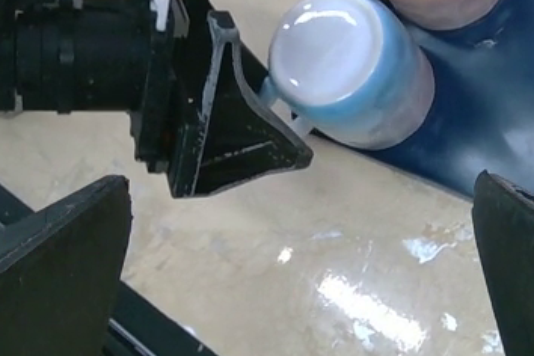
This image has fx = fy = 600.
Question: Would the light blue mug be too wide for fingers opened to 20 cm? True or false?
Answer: false

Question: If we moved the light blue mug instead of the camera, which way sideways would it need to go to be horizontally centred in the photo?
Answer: left

